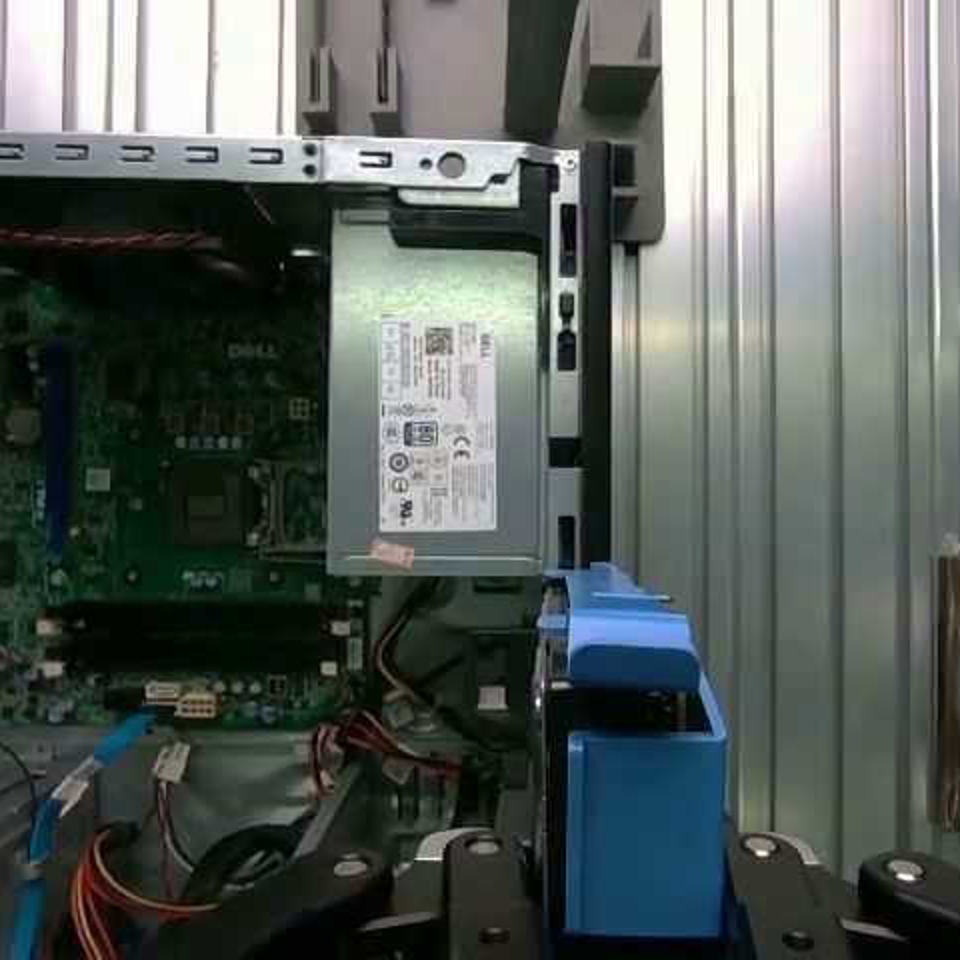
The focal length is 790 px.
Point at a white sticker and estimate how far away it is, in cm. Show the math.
Pixel: (437, 375)
Edge pixels: (436, 320), (439, 530)
Apparent size = sqrt((439 - 436)**2 + (530 - 320)**2) = 210 px
Actual size ~ 7.7 cm
Distance = focal length * actual size / apparent size = 790 * 7.7 / 210 = 29.0 cm
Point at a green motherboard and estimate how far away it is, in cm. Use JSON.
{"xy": [113, 535], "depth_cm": 42.1}
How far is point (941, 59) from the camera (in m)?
0.47
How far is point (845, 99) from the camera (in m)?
0.47
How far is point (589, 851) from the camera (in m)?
0.11
